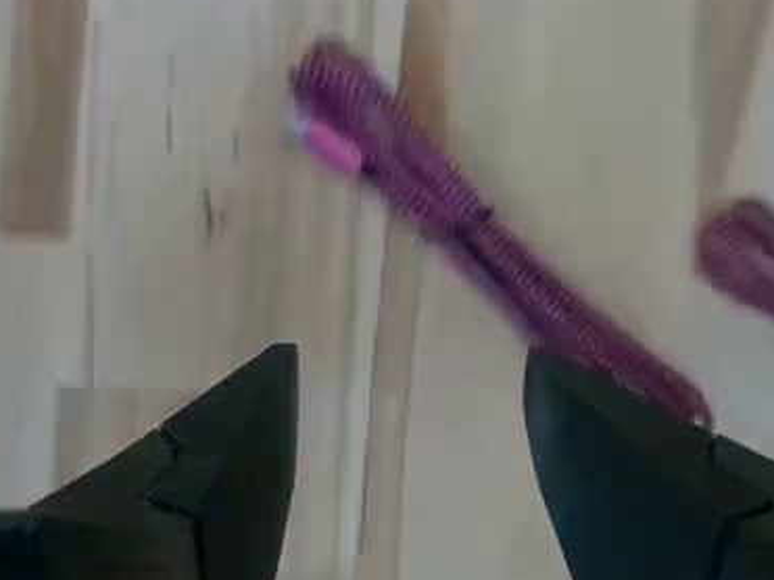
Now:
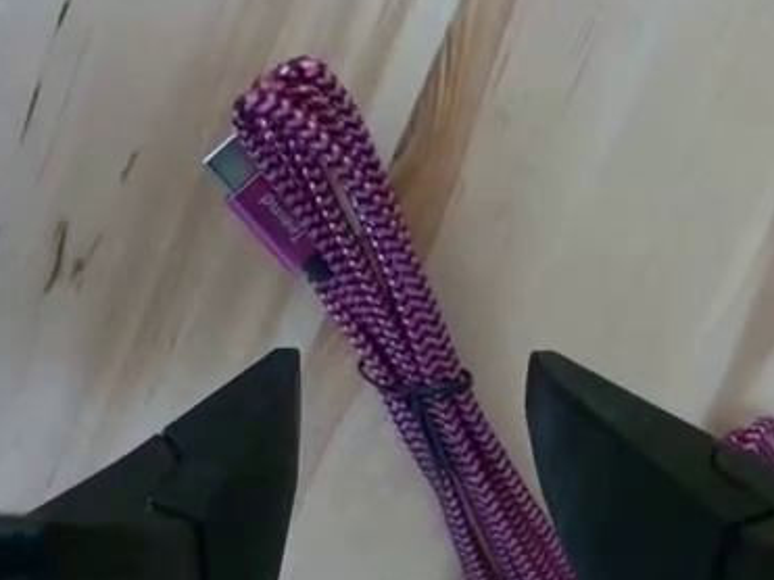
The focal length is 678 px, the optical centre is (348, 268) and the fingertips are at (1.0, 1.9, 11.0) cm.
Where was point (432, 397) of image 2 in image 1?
[474, 231]
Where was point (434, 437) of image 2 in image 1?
[484, 255]
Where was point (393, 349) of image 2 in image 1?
[436, 207]
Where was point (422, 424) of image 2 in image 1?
[472, 251]
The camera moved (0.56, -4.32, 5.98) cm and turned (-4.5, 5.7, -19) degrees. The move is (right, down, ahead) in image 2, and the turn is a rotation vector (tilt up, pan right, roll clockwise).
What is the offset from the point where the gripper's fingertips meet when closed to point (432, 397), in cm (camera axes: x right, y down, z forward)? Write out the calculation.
In image 1: (474, 231)
Lens distortion: small
Without the rotation = (474, 231) rotated by (4.5, -5.7, 19) degrees = (421, 211)
Parallax in y = 211 - 397 = -186 px
Pixels from centre = 211 - 268 = -57 px
Depth = (focal length · move down - pixels from centre · move ahead) / parallax = (678 · (-4.32) - (-57) · 5.98) / (-186) = (-2928.96 - (-340.86)) / (-186) = -2588.1 / (-186) = 13.9 cm
Right of the camera = (x - centre x) · depth / focal length = (432 - 348) · 13.9 / 678 = 1.7 cm
Down from the camera = (y - centre y) · depth / focal length = (397 - 268) · 13.9 / 678 = 2.6 cm
Offset = (right, down, depth) - fingertips = (1.7, 2.6, 13.9) - (1.0, 1.9, 11.0) = (0.7, 0.7, 2.9) cm
Between the fingers? no
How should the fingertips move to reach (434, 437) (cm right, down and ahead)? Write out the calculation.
In image 1: (484, 255)
Lens distortion: small
Without the rotation = (484, 255) rotated by (4.5, -5.7, 19) degrees = (422, 237)
Parallax in y = 237 - 437 = -200 px
Pixels from centre = 237 - 268 = -31 px
Depth = (focal length · move down - pixels from centre · move ahead) / parallax = (678 · (-4.32) - (-31) · 5.98) / (-200) = (-2928.96 - (-185.38)) / (-200) = -2743.58 / (-200) = 13.7 cm
Right of the camera = (x - centre x) · depth / focal length = (434 - 348) · 13.7 / 678 = 1.7 cm
Down from the camera = (y - centre y) · depth / focal length = (437 - 268) · 13.7 / 678 = 3.4 cm
Offset = (right, down, depth) - fingertips = (1.7, 3.4, 13.7) - (1.0, 1.9, 11.0) = (0.7, 1.5, 2.7) cm
Between the fingers? no
